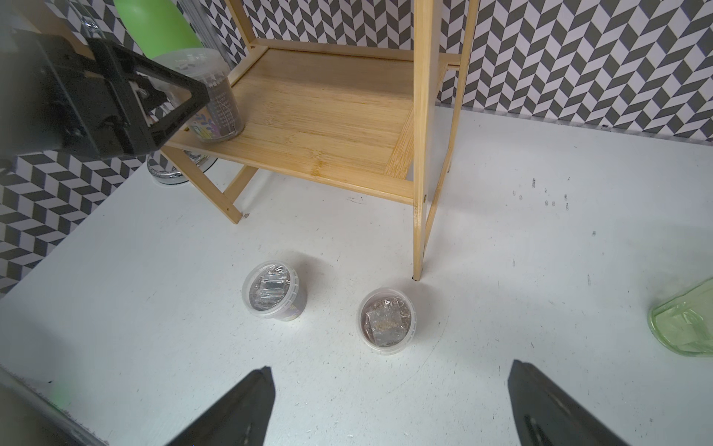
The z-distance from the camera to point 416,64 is 13.0 cm.
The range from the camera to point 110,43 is 17.1 cm.
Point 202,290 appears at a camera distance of 38.2 cm.
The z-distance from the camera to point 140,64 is 19.0 cm.
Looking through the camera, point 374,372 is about 31.3 cm away.
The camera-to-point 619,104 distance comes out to 46.7 cm.
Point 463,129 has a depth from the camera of 51.6 cm.
